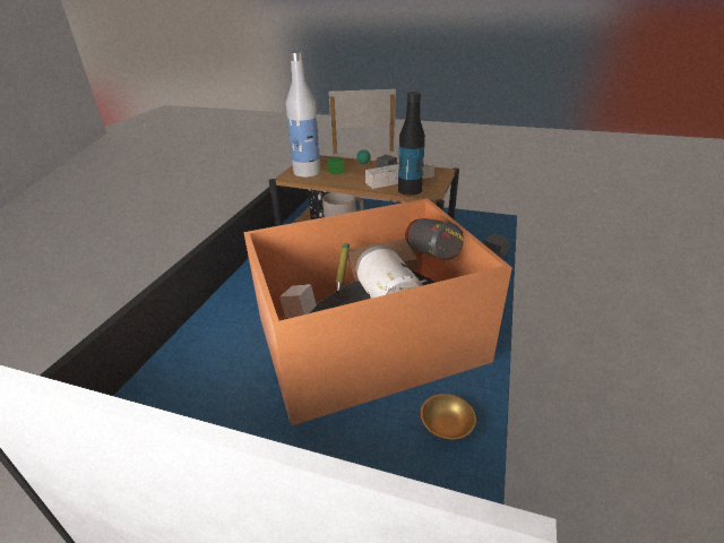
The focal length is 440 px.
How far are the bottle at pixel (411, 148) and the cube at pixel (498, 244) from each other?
33.8 cm
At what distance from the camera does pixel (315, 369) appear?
69.1 cm
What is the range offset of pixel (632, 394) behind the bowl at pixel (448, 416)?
104.6 cm
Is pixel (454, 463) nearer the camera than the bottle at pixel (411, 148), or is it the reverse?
pixel (454, 463)
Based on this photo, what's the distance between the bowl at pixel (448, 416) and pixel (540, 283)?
190.7 cm
